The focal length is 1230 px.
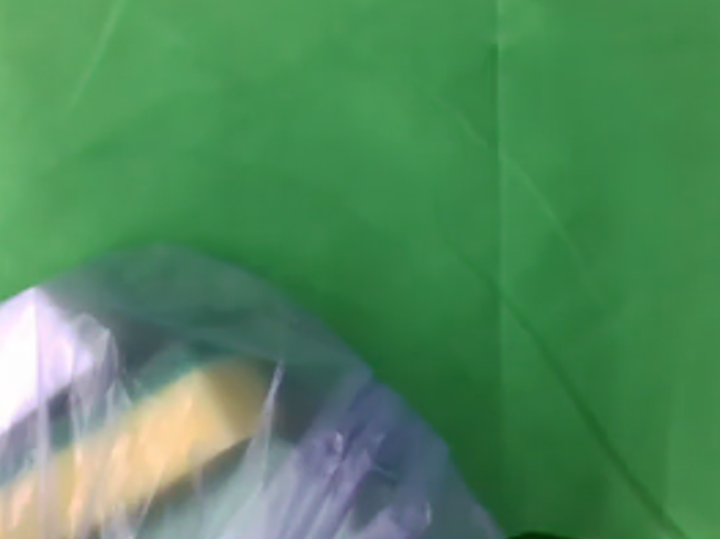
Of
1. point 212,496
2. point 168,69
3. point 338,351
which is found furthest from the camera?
point 168,69

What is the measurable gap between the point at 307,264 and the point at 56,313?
9.9cm

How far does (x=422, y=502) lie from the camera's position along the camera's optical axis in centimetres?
34.9

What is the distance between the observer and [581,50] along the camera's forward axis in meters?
0.423

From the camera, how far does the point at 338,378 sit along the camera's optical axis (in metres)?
0.360

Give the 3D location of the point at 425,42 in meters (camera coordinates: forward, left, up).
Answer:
(0.421, -0.023, 0.078)

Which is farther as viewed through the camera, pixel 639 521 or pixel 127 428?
pixel 639 521

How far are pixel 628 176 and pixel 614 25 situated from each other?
52 mm

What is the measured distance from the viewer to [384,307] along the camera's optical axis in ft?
1.395

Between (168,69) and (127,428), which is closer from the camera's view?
(127,428)

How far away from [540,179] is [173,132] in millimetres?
127

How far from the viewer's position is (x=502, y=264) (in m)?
0.425

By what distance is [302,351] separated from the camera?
0.364 meters

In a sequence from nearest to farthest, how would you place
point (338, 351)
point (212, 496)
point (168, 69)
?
point (212, 496), point (338, 351), point (168, 69)

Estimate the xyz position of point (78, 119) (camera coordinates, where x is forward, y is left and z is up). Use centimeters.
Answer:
(42.0, 9.6, 5.1)

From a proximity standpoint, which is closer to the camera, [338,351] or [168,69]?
[338,351]

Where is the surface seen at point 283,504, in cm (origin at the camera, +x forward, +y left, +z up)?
(33.9, 2.1, -6.4)

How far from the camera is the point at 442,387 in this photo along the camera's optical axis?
1.400 ft

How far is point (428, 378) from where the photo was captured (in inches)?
16.80

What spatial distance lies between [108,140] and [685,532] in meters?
0.239

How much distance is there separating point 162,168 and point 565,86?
0.463ft

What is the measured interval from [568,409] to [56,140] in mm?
198

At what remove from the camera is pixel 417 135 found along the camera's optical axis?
0.423 metres
